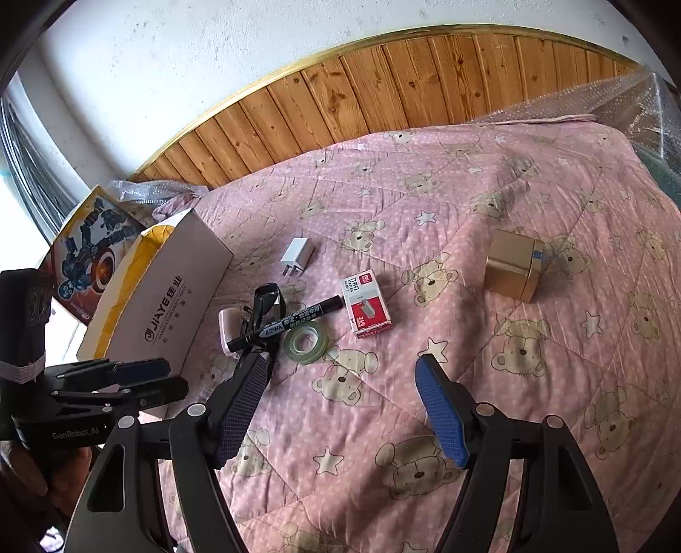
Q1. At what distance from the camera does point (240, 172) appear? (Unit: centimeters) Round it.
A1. Roughly 68 centimeters.

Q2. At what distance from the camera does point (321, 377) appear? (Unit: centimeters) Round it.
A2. Roughly 25 centimeters.

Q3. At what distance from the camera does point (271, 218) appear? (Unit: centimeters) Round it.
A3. Roughly 46 centimeters.

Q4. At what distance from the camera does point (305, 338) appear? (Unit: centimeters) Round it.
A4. Roughly 28 centimeters.

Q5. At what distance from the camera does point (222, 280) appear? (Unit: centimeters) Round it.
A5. Roughly 41 centimeters.

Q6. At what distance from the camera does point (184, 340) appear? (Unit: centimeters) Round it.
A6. Roughly 33 centimeters.

